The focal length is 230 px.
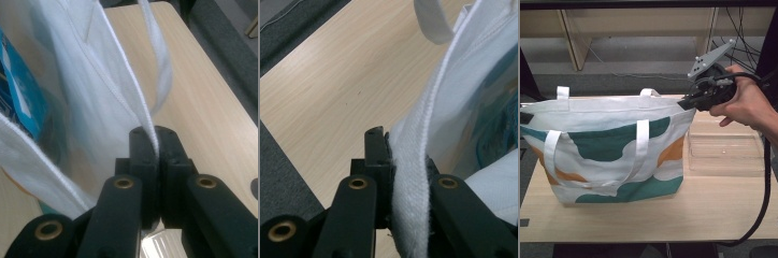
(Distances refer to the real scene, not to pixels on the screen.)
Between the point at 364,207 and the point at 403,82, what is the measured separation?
16.28 inches

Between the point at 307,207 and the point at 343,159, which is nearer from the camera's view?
the point at 343,159

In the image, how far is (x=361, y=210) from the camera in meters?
0.06

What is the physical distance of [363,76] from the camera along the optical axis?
1.560ft

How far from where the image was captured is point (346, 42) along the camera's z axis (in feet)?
1.67

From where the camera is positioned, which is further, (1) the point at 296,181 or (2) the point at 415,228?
(1) the point at 296,181

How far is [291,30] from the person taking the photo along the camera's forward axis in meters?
1.49

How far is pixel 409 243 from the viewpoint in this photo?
73mm

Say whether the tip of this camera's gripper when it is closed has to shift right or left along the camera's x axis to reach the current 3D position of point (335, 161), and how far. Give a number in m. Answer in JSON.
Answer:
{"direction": "left", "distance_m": 0.099}

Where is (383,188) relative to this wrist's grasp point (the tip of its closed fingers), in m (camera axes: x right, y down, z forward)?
(-0.002, 0.014, -0.030)

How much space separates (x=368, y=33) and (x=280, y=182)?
1050 millimetres

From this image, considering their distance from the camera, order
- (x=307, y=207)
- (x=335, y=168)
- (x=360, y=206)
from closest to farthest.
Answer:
(x=360, y=206) < (x=335, y=168) < (x=307, y=207)

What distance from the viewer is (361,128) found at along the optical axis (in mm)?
440

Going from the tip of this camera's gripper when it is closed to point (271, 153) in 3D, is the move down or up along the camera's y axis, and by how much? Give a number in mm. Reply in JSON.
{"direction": "down", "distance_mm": 134}

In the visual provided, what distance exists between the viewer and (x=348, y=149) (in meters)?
0.43

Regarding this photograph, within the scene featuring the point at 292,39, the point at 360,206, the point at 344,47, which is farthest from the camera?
the point at 292,39

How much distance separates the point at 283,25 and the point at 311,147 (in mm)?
1412

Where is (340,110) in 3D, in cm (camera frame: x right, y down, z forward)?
(-9.8, -3.7, 45.8)

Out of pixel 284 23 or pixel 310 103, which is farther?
pixel 284 23

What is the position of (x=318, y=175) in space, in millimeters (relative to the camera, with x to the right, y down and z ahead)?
(-132, 87, 426)

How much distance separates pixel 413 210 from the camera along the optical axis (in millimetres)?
74

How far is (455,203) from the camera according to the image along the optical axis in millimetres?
66

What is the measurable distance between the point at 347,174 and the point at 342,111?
4.93 inches

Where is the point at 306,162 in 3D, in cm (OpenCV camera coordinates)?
(-15.8, 6.5, 43.7)

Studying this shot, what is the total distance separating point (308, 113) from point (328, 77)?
0.09 meters

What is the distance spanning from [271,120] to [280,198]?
2.983 ft

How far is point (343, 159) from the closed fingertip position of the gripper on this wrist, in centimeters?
32.7
